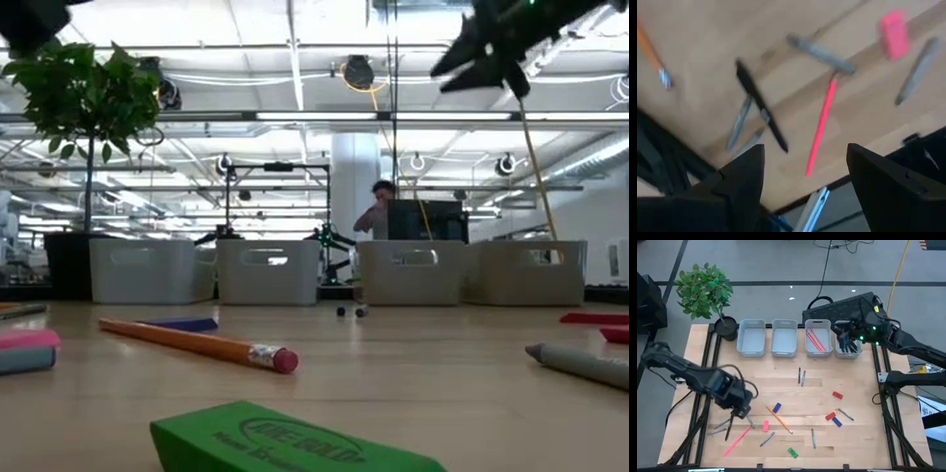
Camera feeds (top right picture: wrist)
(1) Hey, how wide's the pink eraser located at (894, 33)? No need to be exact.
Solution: about 1 inch
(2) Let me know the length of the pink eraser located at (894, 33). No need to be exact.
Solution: about 2 inches
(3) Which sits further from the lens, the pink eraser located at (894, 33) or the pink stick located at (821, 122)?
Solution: the pink stick
